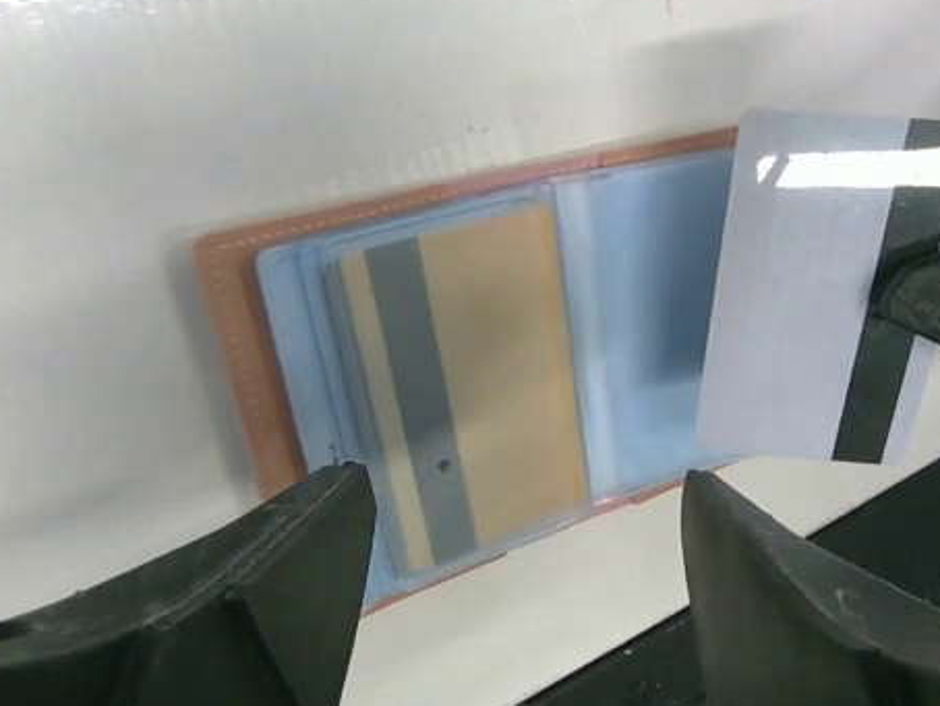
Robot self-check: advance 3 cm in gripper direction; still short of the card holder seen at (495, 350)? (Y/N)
Y
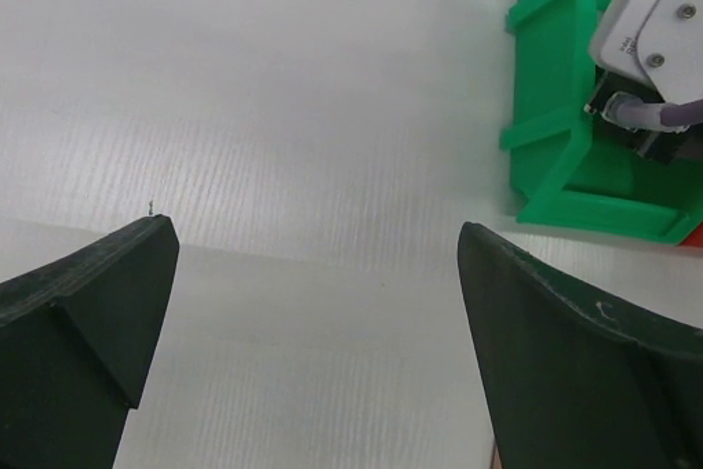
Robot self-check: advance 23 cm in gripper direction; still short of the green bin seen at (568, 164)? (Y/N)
N
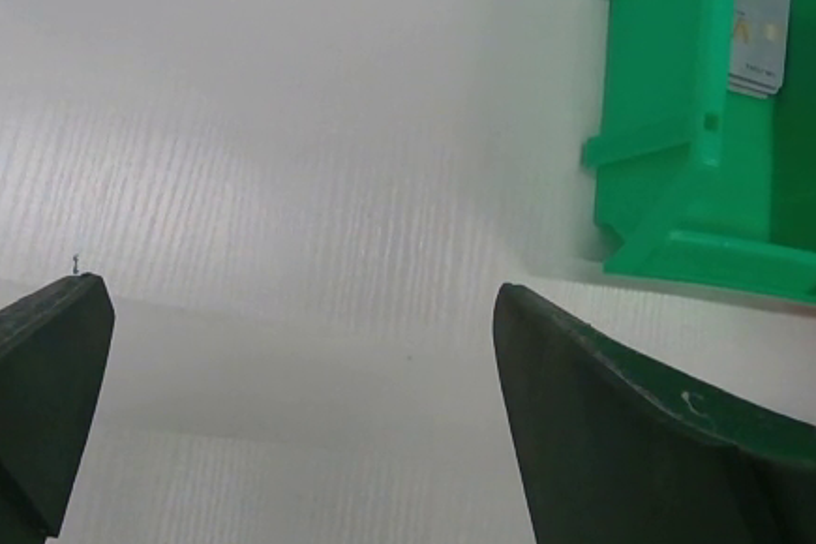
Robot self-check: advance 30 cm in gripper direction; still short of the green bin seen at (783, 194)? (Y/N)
N
